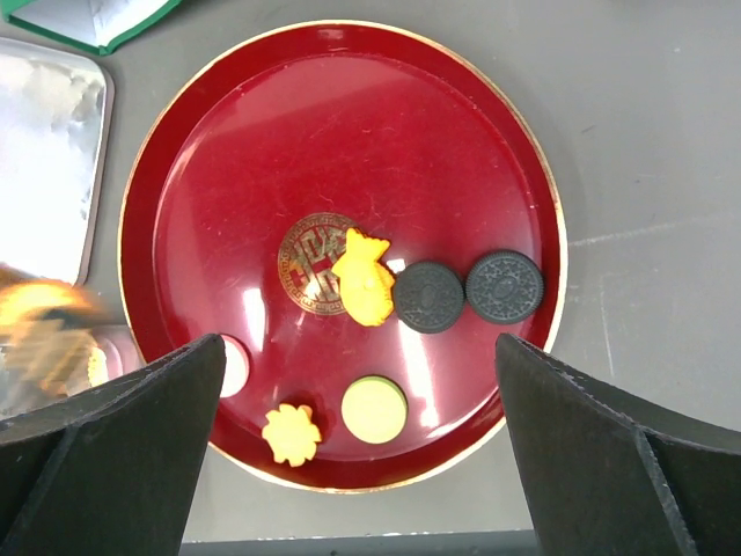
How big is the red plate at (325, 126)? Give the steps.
Physical size ≈ 29.7 cm
Opposite edges: (200, 72), (492, 435)
Size in pixels = √((492 − 200)² + (435 − 72)²) = 466 px
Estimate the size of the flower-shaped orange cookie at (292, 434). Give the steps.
Physical size ≈ 4.0 cm
Opposite edges: (279, 408), (306, 460)
Size in pixels = √((306 − 279)² + (460 − 408)²) = 59 px
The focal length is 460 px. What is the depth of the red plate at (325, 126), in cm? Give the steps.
Depth = focal length × physical size ÷ size in pixels = 460 × 29.7 ÷ 466 = 29.3 cm
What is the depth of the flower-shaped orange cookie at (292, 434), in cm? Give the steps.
Depth = focal length × physical size ÷ size in pixels = 460 × 4.0 ÷ 59 = 31.2 cm
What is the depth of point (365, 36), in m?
0.276
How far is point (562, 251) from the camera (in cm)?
25.3
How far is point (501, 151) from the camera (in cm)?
27.8
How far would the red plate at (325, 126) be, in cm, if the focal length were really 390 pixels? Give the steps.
Depth = focal length × physical size ÷ size in pixels = 390 × 29.7 ÷ 466 = 24.9 cm
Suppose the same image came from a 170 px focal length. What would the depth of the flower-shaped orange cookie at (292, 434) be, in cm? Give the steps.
Depth = focal length × physical size ÷ size in pixels = 170 × 4.0 ÷ 59 = 11.5 cm
